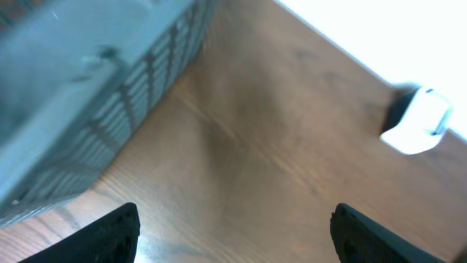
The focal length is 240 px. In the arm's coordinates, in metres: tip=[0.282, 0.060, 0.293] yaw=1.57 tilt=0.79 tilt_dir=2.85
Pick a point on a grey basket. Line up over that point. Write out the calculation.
Grey basket: pixel (96, 55)
Spot straight below the gripper: (178, 206)
Gap right in the image ≈ -0.070 m
Gap up in the image ≈ 0.083 m
Image right, in the arm's axes = (cos(yaw), sin(yaw)) = (cos(1.57), sin(1.57)) = (0.001, 1.000)
Image up, in the arm's axes = (-sin(yaw), cos(yaw)) = (-1.000, 0.001)
Move = gap right * image right + gap up * image up = -0.070 * (0.001, 1.000) + 0.083 * (-1.000, 0.001) = (-0.083, -0.070) m
Target = tip + move = (0.282, 0.060) + (-0.083, -0.070) = (0.199, -0.010) m
Distance to move = sqrt((-0.083)^2 + (-0.070)^2) = 0.109 m
Lined up before the move (within 0.02 m)? 0.109 >= 0.02, so no
